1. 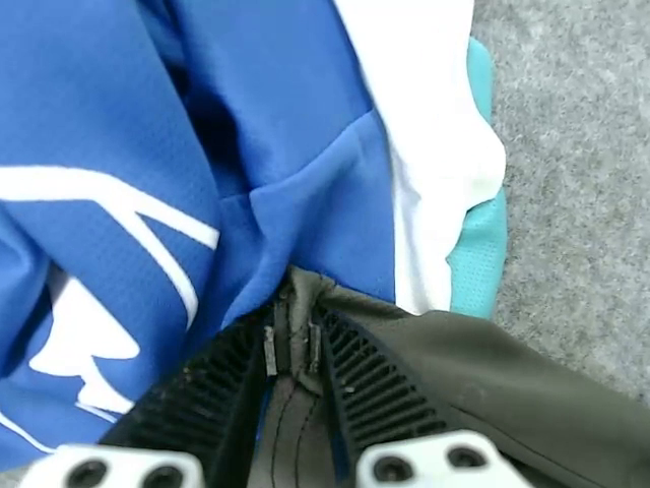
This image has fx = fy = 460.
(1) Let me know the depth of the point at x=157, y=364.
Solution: 101 mm
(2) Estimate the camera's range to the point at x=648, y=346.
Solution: 170 mm
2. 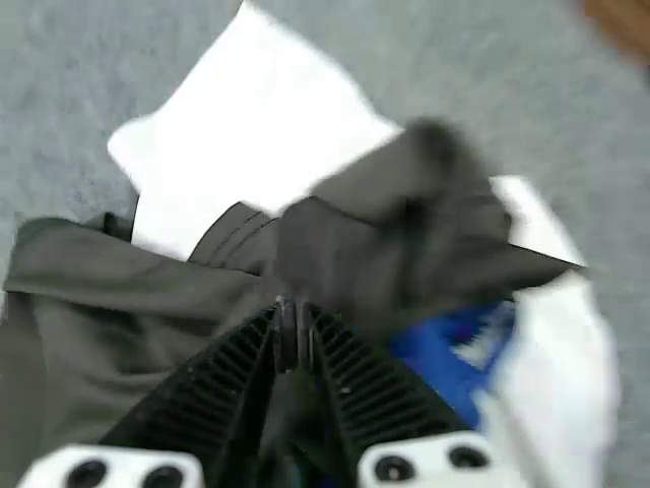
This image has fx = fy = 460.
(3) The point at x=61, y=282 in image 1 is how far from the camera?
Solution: 94 mm
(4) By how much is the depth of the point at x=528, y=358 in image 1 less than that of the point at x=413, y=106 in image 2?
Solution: 150 mm
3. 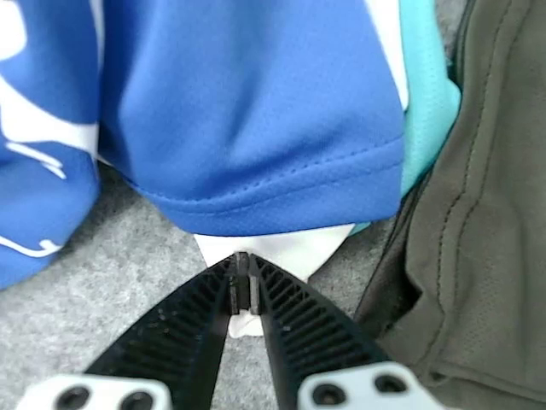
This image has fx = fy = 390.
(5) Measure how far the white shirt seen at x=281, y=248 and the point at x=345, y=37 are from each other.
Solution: 62 mm
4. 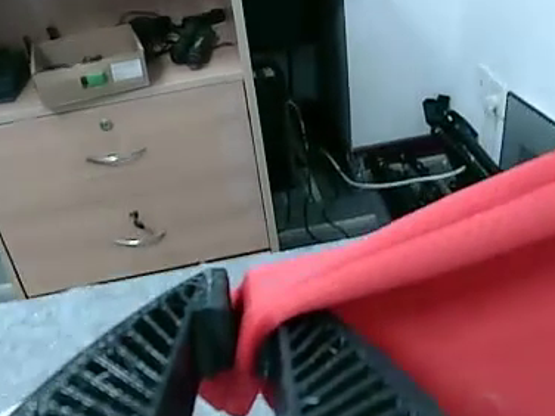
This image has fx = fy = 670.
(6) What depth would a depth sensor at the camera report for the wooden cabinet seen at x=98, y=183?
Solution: 1322 mm
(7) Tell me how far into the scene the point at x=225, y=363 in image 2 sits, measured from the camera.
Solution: 102 mm
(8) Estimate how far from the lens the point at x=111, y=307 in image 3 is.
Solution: 132 mm
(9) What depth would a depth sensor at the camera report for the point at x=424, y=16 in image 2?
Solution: 304 mm
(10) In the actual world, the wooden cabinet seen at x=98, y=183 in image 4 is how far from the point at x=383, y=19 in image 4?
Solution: 861 mm
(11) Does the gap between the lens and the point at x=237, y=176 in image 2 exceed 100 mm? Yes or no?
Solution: yes
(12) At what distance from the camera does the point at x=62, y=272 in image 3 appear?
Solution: 130 mm
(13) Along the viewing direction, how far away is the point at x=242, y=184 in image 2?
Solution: 266 mm
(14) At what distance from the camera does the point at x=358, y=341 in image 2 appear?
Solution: 107 mm
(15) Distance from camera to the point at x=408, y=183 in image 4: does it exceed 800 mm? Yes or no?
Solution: yes
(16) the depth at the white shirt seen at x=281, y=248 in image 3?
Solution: 119 mm
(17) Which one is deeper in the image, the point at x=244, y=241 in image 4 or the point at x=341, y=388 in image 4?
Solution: the point at x=244, y=241 in image 4
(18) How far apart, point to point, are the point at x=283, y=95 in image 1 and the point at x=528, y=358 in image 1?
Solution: 107 mm
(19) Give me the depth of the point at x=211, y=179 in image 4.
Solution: 1350 mm
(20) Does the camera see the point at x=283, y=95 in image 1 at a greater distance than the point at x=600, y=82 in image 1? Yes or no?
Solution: no
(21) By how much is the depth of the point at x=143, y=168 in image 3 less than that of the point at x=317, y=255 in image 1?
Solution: 33 mm
